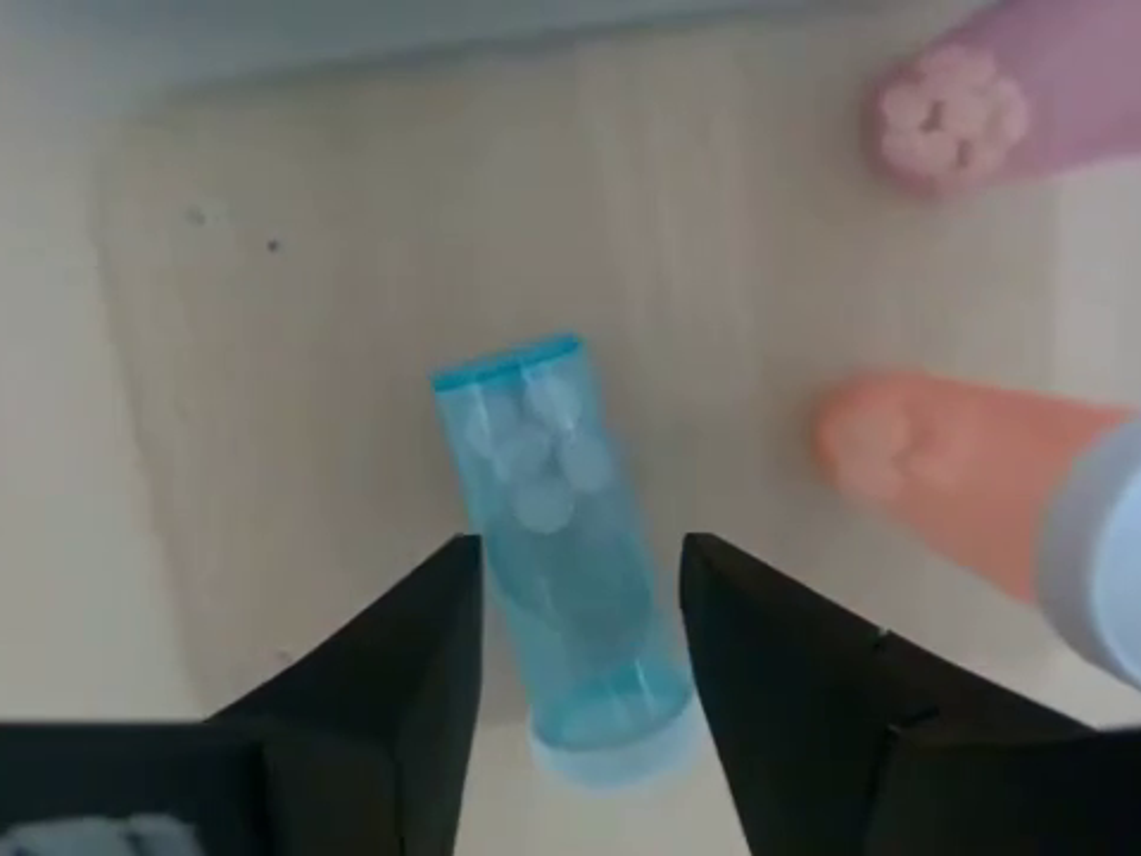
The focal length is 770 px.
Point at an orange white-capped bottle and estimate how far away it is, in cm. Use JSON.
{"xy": [978, 486], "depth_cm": 8.2}
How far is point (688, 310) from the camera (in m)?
0.122
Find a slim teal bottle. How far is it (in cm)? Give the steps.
Location: (550, 548)
Edges: (505, 353), (633, 774)
Span in pixels = sqrt((633 - 505)**2 + (774 - 353)**2) = 440 px
Physical span ~ 7.0 cm
Depth = focal length * physical span / span in pixels = 770 * 7.0 / 440 = 12.2 cm
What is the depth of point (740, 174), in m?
0.118
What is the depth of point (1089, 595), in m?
0.065
